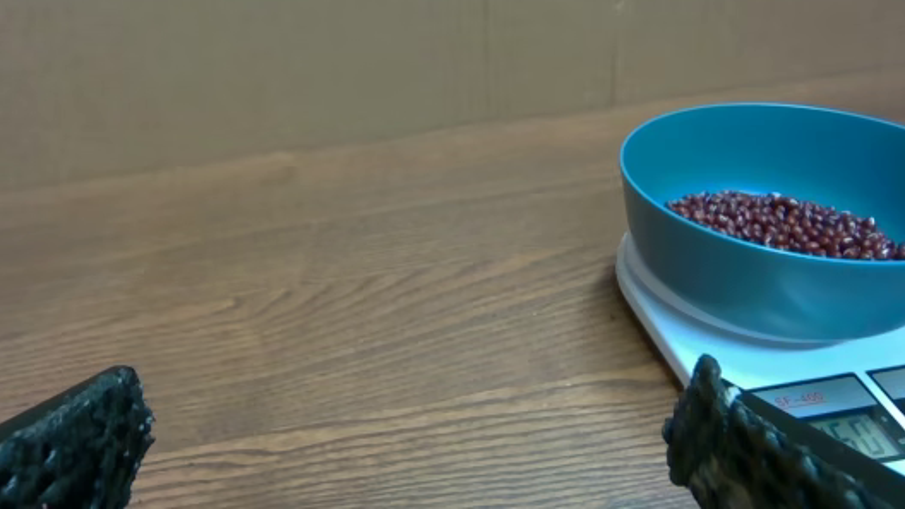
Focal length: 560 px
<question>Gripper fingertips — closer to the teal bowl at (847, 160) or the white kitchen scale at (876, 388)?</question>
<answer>the white kitchen scale</answer>
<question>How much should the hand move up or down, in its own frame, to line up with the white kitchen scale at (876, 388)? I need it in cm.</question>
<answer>down: 12.0 centimetres</answer>
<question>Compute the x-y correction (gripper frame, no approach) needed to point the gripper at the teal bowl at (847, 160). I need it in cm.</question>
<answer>right: 25.3 centimetres, down: 4.9 centimetres</answer>
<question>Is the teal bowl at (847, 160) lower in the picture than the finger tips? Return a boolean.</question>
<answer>false</answer>
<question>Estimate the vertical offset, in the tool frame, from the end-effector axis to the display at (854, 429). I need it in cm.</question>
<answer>down: 12.6 centimetres</answer>
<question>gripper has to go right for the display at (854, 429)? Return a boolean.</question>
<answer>true</answer>
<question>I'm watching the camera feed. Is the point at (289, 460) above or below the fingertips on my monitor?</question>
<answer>below</answer>
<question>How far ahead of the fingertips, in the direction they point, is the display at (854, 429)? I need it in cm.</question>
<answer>10.5 centimetres</answer>
